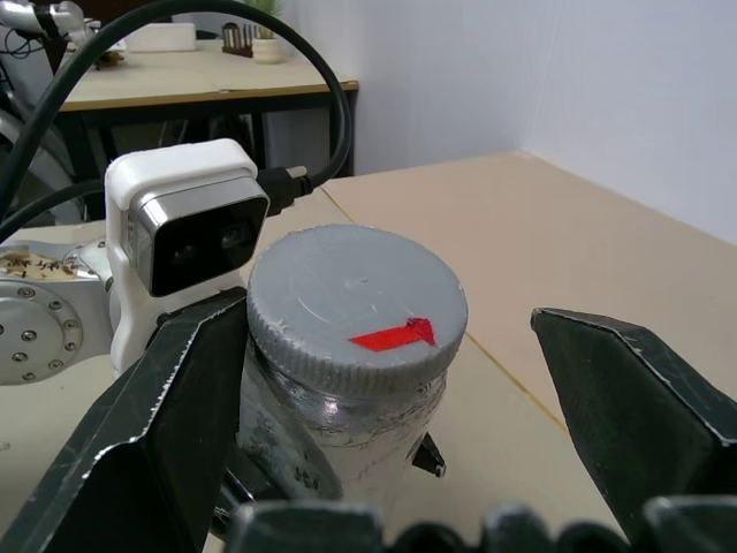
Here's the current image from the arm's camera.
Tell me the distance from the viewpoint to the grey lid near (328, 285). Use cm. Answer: Approximately 9 centimeters.
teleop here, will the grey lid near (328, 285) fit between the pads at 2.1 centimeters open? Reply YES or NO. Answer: NO
